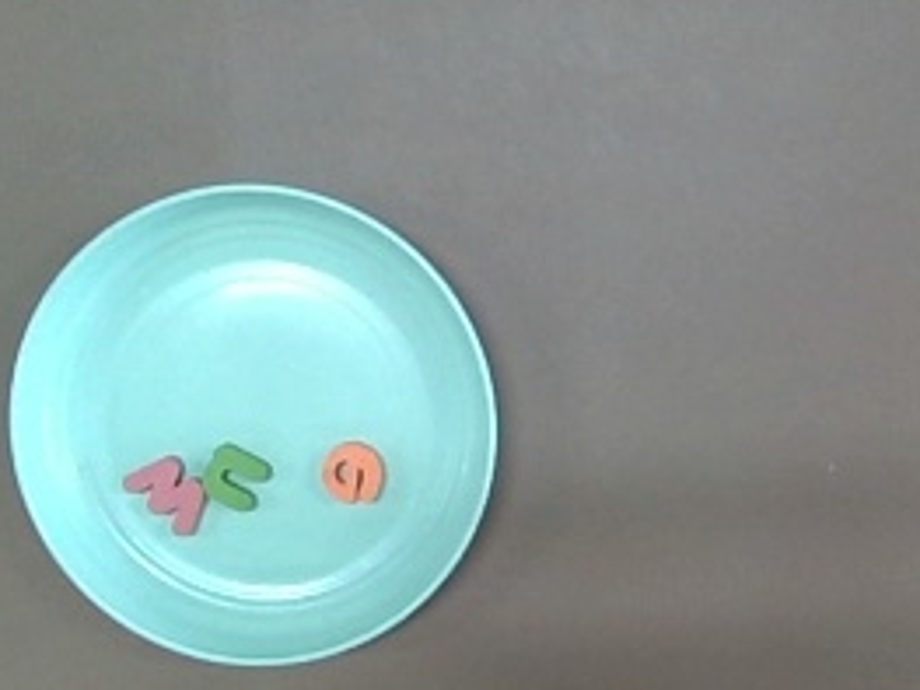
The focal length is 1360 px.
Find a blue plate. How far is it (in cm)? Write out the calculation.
Position in the image: (257, 429)
Opposite edges: (12, 425), (494, 425)
Size in pixels = 494 - 12 = 482 px
Actual size: about 19.7 cm
Distance = focal length * actual size / size in pixels = 1360 * 19.7 / 482 = 55.6 cm
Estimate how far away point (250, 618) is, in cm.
57.3
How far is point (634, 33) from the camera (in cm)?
55.9
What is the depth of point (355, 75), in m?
0.561
